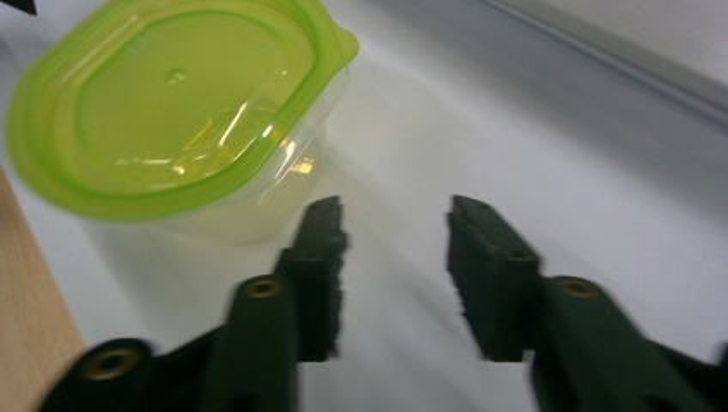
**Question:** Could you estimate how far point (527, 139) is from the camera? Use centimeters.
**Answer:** 16.4cm

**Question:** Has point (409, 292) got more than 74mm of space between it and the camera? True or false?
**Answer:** true

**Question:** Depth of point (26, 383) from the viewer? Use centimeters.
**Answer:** 16.1cm

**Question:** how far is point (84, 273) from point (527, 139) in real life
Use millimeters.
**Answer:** 204mm

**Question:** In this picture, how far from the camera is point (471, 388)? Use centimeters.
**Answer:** 12.5cm

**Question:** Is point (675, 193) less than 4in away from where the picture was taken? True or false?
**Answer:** false

